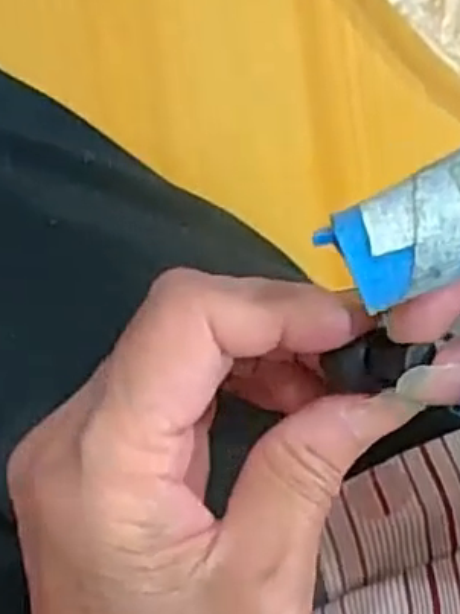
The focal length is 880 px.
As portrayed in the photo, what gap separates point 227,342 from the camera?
0.572 ft

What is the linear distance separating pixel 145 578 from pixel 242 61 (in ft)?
0.758

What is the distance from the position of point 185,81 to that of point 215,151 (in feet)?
0.093

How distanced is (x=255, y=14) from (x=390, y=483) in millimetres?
182

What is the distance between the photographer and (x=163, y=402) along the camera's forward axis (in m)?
0.169

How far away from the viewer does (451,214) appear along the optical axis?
0.475ft

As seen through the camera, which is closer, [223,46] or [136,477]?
[136,477]

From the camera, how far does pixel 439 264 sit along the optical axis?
0.491 ft

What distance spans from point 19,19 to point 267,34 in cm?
9.0

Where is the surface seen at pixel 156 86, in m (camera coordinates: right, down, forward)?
(-0.026, -0.081, 0.350)

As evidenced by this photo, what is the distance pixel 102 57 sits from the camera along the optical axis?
0.352m

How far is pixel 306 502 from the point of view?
0.614 feet

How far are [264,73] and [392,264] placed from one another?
21.3 centimetres

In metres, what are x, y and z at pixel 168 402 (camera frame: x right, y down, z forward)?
(-0.012, 0.019, 0.170)

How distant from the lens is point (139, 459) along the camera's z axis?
0.166 metres

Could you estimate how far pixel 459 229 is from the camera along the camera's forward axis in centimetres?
14.5

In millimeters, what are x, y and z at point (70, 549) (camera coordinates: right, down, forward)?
(-30, 46, 165)

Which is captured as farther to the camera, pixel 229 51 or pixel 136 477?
pixel 229 51

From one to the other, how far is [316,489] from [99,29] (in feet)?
0.740

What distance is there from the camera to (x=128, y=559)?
6.53 inches
